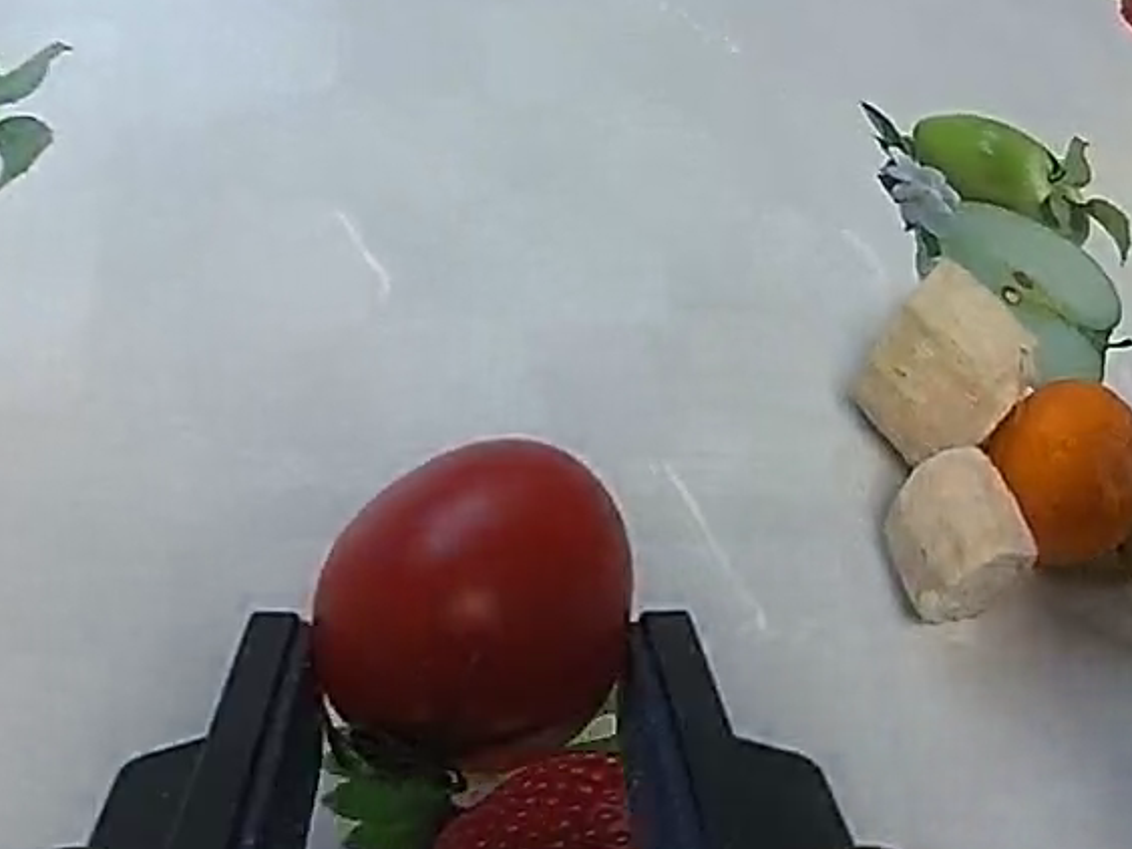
When the wrist drifts left in the image from above the small orange at (1068, 451), is it going away from or toward the red tomato at (477, 596)? -> toward
Using pixel coordinates with the origin at the top-left corner, does the red tomato at (477, 596) have a smaller x value than the small orange at (1068, 451)? -> yes
If you set aside whichever of the small orange at (1068, 451) and the red tomato at (477, 596) is farther from the camera, is the small orange at (1068, 451) what remains? -> no
